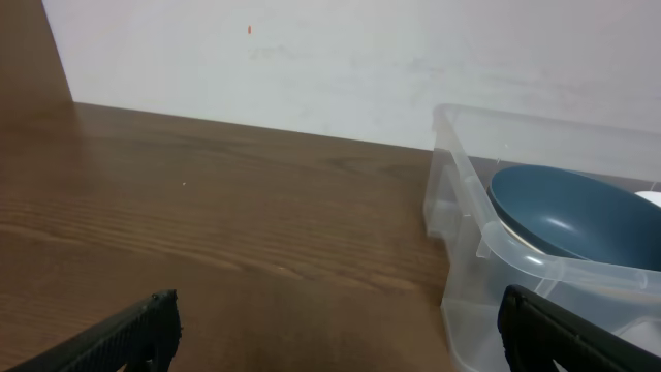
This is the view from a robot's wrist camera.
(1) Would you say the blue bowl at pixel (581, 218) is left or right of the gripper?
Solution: Right, I think.
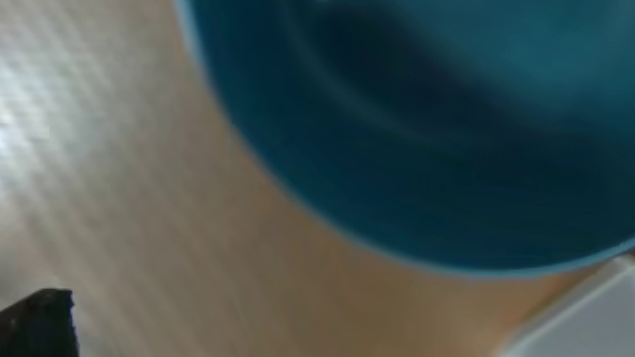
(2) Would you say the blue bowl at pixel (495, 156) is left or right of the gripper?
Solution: Right, I think.
